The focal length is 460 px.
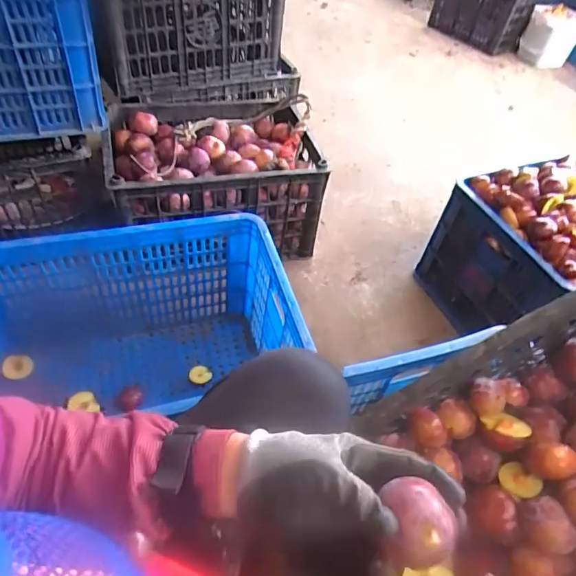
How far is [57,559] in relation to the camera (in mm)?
249

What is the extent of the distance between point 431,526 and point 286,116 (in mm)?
1109

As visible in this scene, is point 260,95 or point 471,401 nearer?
point 471,401

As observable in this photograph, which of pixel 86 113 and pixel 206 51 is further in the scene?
pixel 206 51

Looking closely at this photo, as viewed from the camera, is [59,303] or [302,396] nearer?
[302,396]

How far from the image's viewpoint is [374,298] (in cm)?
125.8

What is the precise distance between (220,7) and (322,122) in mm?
1006

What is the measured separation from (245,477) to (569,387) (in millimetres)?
432

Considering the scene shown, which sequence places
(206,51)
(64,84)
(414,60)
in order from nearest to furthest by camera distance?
(64,84) → (206,51) → (414,60)

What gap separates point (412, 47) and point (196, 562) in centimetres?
170.8

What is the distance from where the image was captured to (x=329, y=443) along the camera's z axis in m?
0.336

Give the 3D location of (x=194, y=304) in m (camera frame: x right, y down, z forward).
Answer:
(-0.205, 0.037, 1.004)

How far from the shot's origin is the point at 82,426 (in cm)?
36.1

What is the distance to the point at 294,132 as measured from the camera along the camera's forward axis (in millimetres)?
1119

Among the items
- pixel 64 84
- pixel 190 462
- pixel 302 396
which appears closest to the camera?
pixel 190 462

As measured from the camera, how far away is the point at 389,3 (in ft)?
4.667

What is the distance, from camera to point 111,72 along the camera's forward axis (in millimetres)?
1105

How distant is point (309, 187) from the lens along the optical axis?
1.059 m

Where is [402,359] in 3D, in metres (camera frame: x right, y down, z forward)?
(0.175, 0.110, 0.701)

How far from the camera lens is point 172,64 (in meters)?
1.155

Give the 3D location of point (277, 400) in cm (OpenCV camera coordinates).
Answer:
(-1.3, 13.3, 54.5)

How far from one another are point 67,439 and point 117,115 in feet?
3.172

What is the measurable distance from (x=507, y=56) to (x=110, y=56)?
176.0 cm
